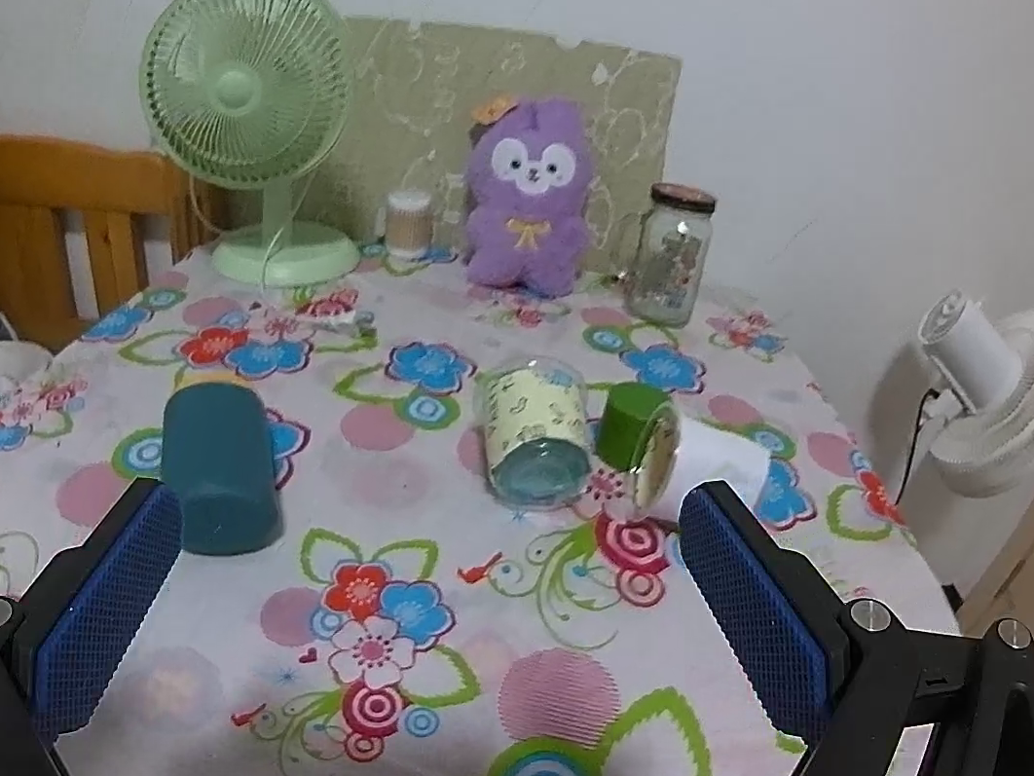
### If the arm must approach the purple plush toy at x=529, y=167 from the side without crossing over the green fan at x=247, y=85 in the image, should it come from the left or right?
right

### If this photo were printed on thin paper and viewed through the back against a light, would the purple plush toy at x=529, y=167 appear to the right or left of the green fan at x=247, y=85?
left

